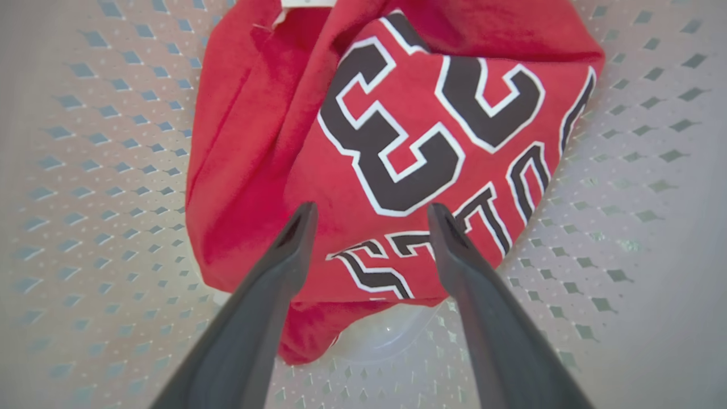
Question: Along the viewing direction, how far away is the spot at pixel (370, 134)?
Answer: Depth: 11.7 centimeters.

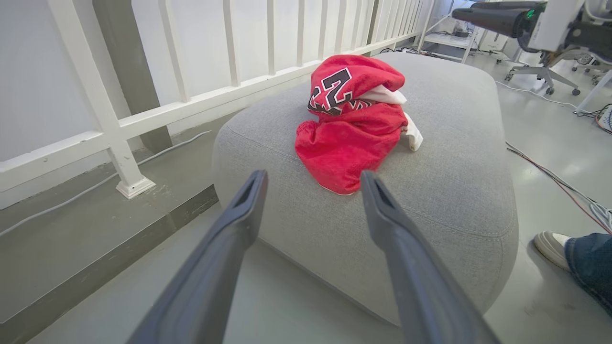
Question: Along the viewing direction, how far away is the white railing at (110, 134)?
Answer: Depth: 51.1 centimeters.

